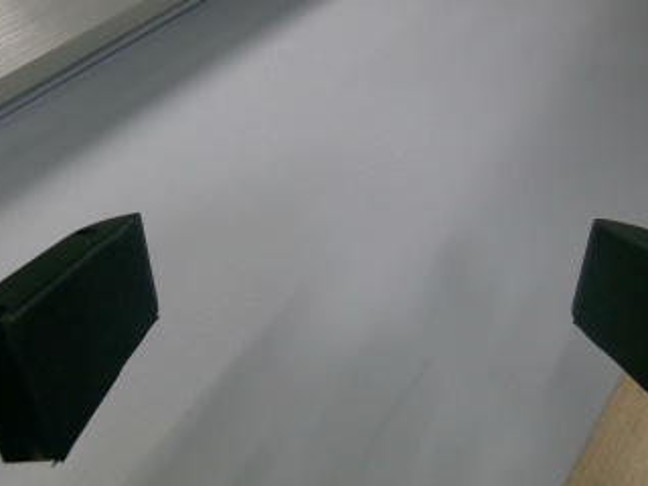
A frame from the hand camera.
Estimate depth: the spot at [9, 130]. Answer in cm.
I'd estimate 18.1 cm.
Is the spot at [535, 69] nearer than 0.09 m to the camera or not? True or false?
False.
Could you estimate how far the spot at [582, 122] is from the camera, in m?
I'd say 0.182 m.
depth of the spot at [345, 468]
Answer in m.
Depth: 0.114 m.
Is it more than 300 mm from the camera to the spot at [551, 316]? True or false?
False.
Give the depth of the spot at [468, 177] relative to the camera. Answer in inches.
About 6.6 in.
